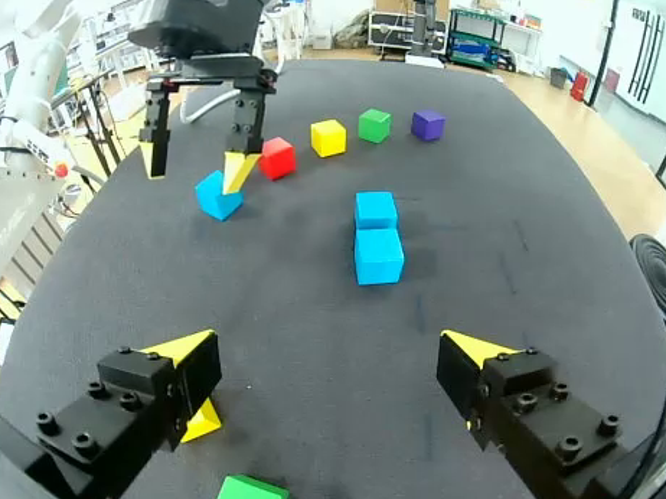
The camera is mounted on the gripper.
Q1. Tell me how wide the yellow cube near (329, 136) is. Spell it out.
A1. Four centimetres.

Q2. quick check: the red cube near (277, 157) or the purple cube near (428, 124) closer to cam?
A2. The red cube.

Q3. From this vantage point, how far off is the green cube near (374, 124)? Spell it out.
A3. Thirty-five centimetres.

